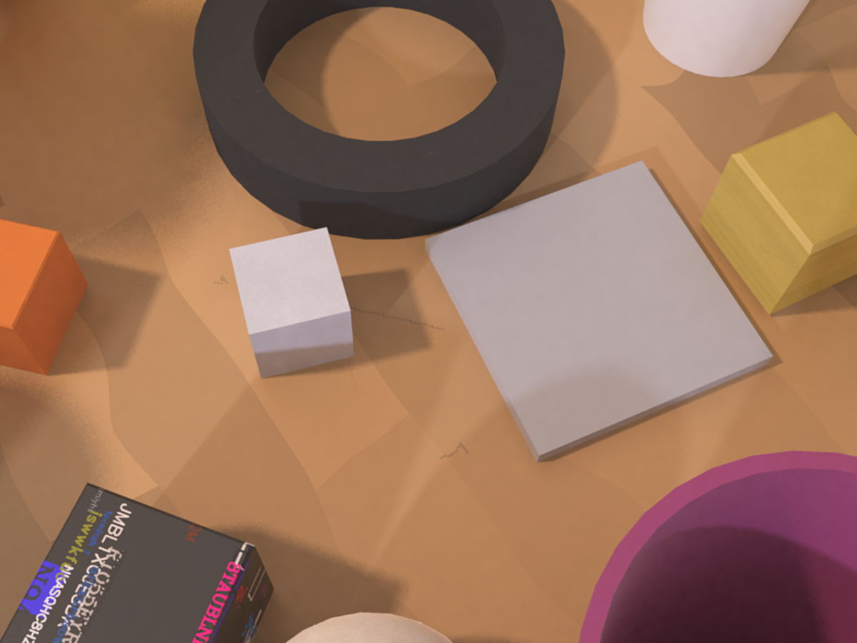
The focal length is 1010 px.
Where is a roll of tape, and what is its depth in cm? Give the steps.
Position in the image: (379, 171)
Opposite edges: (206, 119), (553, 119)
Size in the image = 553 − 206 = 347 px
Physical size ≈ 10.1 cm
Distance from the camera = focal length × physical size ÷ size in the image = 1010 × 10.1 ÷ 347 = 29.4 cm
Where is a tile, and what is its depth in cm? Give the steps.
Position in the image: (593, 308)
Opposite edges: (479, 351), (705, 255)
Size in the image = √((705 − 479)² + (351 − 255)²) = 246 px
Physical size ≈ 7.3 cm
Distance from the camera = focal length × physical size ÷ size in the image = 1010 × 7.3 ÷ 246 = 30.0 cm
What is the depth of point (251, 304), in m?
0.258
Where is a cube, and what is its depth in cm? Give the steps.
Position in the image: (293, 302)
Opposite edges: (279, 238), (310, 366)
Size in the image = √((310 − 279)² + (366 − 238)²) = 132 px
Physical size ≈ 3.6 cm
Distance from the camera = focal length × physical size ÷ size in the image = 1010 × 3.6 ÷ 132 = 27.5 cm
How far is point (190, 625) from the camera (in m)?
0.206
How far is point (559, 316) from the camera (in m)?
0.283
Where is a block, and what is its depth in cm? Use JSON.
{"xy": [790, 212], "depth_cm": 26.5}
